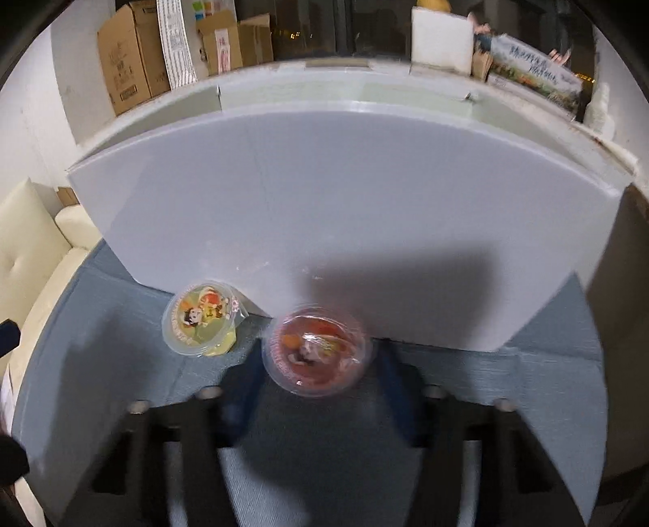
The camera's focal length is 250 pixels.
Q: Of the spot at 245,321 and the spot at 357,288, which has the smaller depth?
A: The spot at 357,288.
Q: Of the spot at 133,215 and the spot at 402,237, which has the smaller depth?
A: The spot at 402,237.
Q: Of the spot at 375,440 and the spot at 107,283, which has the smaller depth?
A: The spot at 375,440.
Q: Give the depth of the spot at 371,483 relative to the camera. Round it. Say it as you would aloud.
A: Four inches.
